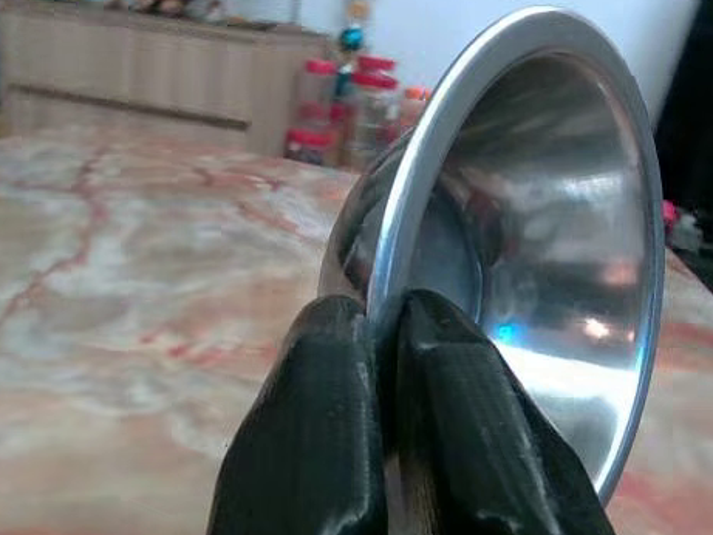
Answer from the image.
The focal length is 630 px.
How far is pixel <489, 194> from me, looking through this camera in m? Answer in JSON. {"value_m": 0.165}
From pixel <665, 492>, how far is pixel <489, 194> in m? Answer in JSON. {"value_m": 0.248}
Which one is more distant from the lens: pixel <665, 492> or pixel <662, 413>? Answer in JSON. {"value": "pixel <662, 413>"}
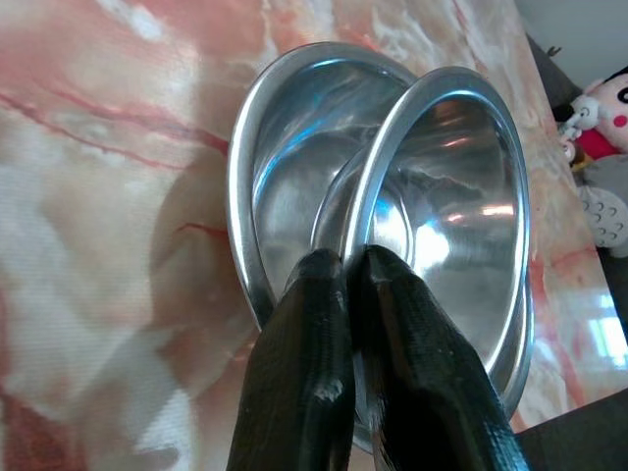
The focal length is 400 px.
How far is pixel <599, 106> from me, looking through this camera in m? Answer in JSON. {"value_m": 1.107}
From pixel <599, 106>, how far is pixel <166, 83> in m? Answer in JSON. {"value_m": 1.314}
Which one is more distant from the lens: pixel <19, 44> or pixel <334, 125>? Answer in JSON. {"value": "pixel <334, 125>"}
